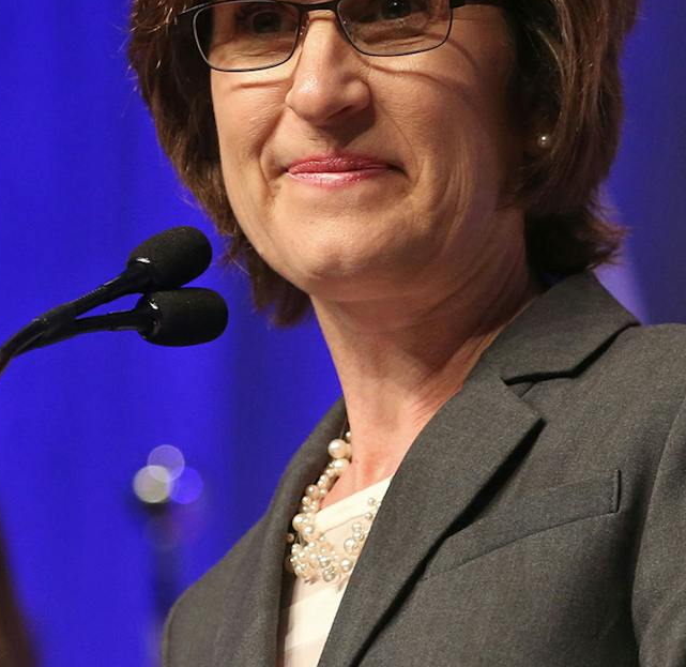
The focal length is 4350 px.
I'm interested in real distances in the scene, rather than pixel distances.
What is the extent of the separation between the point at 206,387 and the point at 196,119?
439 centimetres

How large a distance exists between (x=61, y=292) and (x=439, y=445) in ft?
18.3

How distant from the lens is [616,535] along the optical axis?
247 cm

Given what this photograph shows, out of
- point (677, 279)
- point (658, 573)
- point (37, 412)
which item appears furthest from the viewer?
point (37, 412)

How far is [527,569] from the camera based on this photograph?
2513 millimetres

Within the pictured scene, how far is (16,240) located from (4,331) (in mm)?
177

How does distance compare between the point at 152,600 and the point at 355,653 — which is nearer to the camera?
the point at 355,653

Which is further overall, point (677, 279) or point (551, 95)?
point (677, 279)

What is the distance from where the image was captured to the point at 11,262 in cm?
840

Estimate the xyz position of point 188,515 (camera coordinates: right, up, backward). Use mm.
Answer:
(-269, -318, -7598)

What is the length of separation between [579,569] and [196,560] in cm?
523

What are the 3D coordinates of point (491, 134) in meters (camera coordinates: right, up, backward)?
(0.10, 0.14, -3.02)

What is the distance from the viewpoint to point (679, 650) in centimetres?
231

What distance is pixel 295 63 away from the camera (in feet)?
9.85

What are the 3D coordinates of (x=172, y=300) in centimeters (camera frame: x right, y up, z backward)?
(-12, 2, -298)

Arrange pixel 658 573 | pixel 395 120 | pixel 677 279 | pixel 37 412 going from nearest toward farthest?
pixel 658 573 → pixel 395 120 → pixel 677 279 → pixel 37 412

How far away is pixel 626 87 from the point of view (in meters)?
7.10

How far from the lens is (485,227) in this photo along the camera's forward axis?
118 inches

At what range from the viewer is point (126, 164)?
8.22m

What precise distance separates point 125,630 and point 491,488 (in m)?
5.41

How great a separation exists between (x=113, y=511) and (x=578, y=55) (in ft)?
16.9

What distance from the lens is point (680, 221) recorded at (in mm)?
6844

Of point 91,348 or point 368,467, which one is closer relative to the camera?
point 368,467
